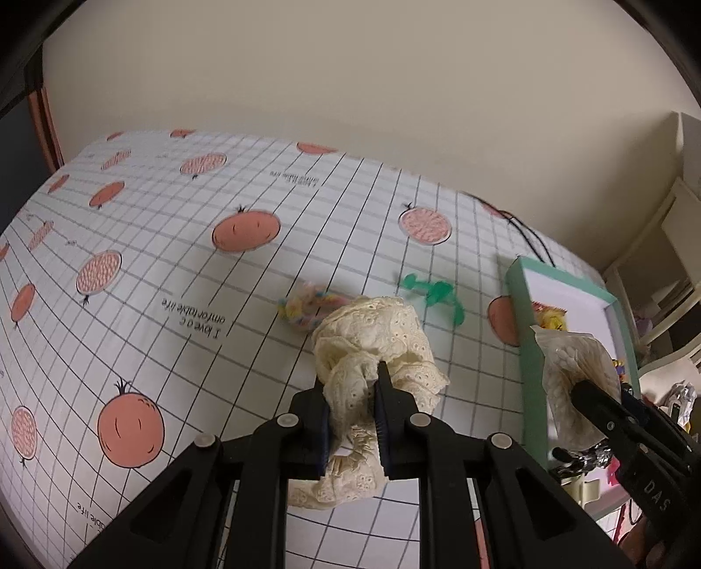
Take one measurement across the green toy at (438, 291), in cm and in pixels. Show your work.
Physical span ≈ 2.7 cm
Endpoints: (428, 306), (445, 282)
Span in pixels = √((445 − 428)² + (306 − 282)²) = 29 px
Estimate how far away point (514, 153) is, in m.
0.33
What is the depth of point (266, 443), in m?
0.07
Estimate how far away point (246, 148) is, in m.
0.35
